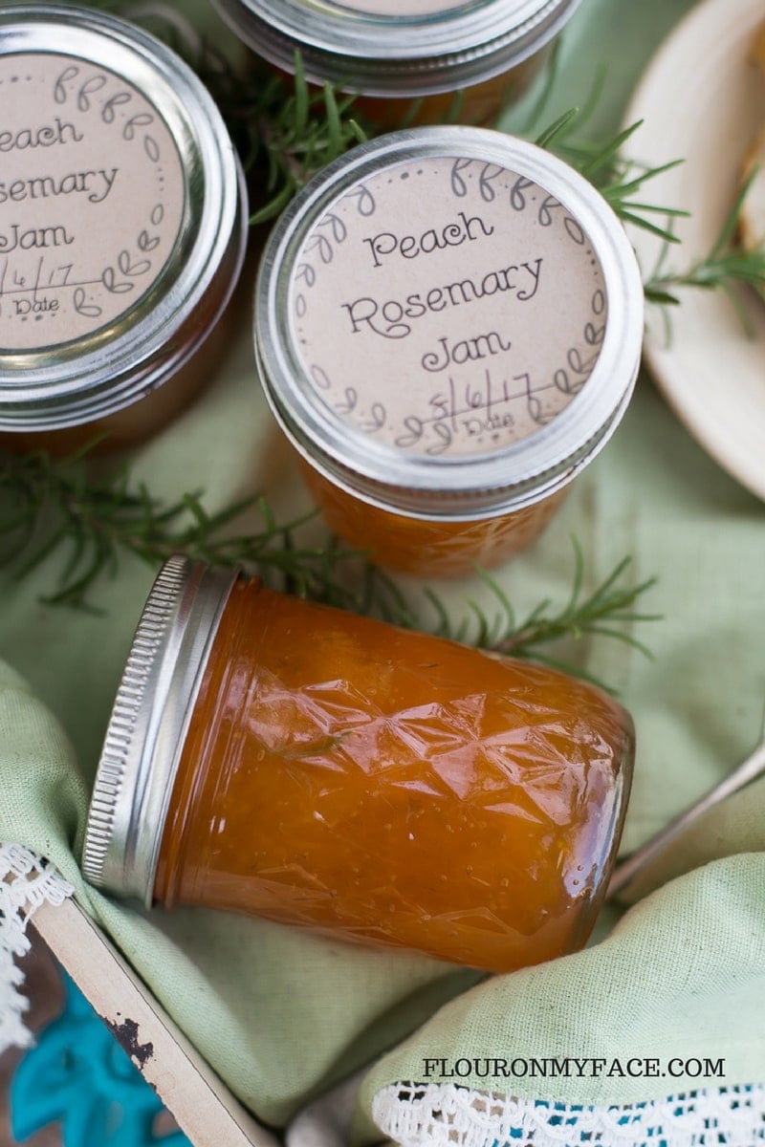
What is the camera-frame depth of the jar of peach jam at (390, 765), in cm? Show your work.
Edge pixels: (112, 712), (616, 858)
Real size parallel to the image plane ≈ 9.9 cm
Size in pixels = √((616 − 112)² + (858 − 712)²) = 525 px
Focal length ≈ 2540 px
Depth = focal length × real size / size in pixels = 2540 × 9.9 / 525 = 47.9 cm
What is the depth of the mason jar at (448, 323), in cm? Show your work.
Edge pixels: (448, 125), (448, 576)
Real size parallel to the image plane ≈ 8.4 cm
Size in pixels = 576 − 125 = 451 px
Depth = focal length × real size / size in pixels = 2540 × 8.4 / 451 = 47.3 cm
